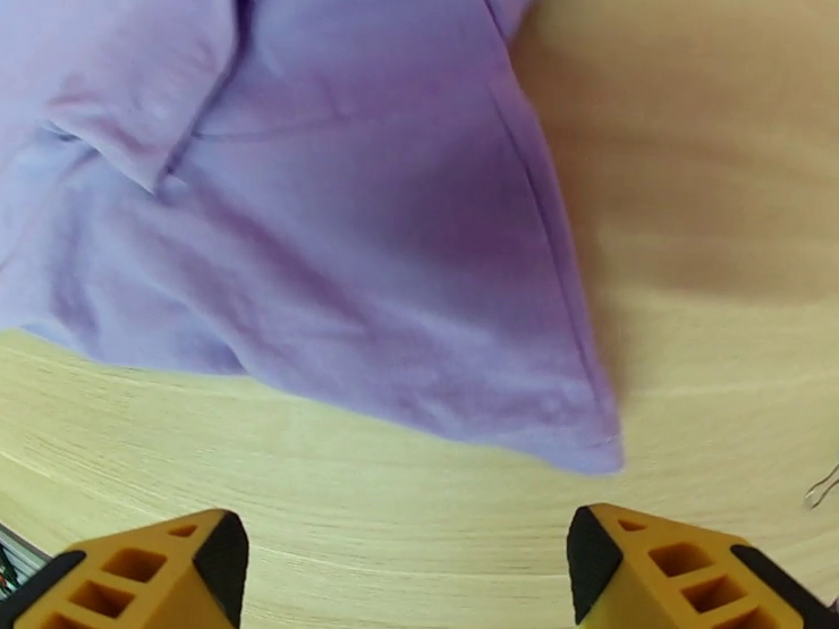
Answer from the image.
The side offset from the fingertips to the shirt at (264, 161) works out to 4.7 cm left.
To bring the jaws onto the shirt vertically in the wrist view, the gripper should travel 5.8 cm up.
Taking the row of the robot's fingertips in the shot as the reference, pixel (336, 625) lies below it.
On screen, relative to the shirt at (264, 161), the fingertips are lower.
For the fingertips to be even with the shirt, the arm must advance 9.5 cm.
